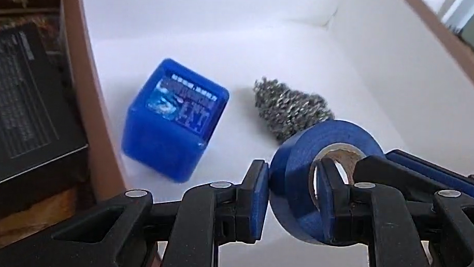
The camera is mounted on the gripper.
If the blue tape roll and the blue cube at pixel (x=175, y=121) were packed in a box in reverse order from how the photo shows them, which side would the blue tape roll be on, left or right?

Left.

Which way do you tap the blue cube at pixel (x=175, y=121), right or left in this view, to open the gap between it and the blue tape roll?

Left.

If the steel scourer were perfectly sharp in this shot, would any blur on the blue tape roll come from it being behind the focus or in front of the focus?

In front of the focus.

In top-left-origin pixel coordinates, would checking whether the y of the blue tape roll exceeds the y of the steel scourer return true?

Yes.

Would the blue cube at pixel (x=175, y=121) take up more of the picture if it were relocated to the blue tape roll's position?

Yes.

